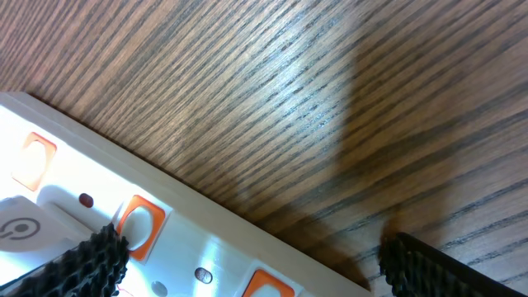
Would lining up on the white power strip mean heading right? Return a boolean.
false
